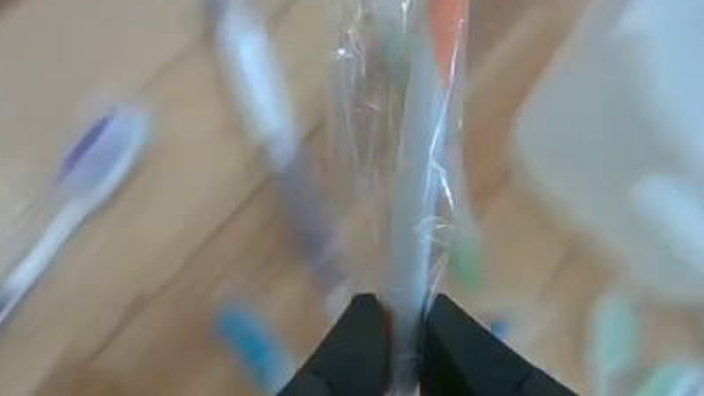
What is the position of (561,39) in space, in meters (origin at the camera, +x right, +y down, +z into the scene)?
(0.106, -0.080, 0.286)

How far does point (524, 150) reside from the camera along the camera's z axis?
0.853 feet

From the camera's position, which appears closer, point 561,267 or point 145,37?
point 145,37

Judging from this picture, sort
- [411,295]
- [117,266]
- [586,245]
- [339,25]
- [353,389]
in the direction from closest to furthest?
[353,389]
[411,295]
[117,266]
[339,25]
[586,245]

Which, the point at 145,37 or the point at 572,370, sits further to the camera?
the point at 572,370

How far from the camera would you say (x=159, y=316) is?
0.605ft

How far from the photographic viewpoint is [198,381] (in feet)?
0.61

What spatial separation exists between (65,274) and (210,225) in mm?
48

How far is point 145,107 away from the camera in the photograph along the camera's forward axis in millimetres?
197

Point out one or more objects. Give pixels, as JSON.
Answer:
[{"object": "clear-wrapped orange-and-white toothbrush", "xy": [407, 154]}]

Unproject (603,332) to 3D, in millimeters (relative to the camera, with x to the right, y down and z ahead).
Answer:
(115, 61, 254)

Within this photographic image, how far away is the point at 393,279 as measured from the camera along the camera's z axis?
0.320 ft

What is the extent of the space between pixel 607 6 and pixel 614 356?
0.18 meters

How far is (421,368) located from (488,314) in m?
0.15

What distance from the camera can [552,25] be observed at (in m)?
0.29

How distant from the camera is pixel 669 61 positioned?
0.977 feet

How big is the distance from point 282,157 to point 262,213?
0.02 metres

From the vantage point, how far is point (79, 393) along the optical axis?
0.17 meters
